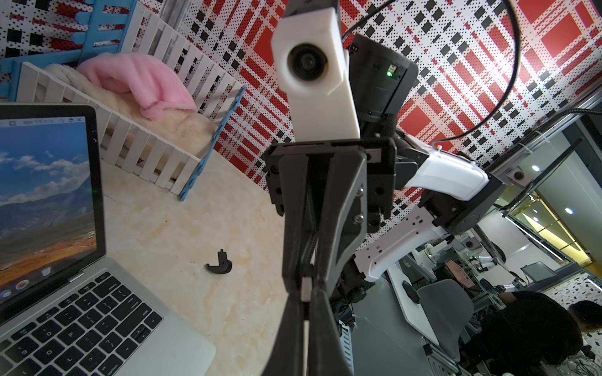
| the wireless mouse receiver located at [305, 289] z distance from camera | 9.2 cm |
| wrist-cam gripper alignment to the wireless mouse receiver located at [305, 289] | 0.1 cm right / 0.9 cm up |
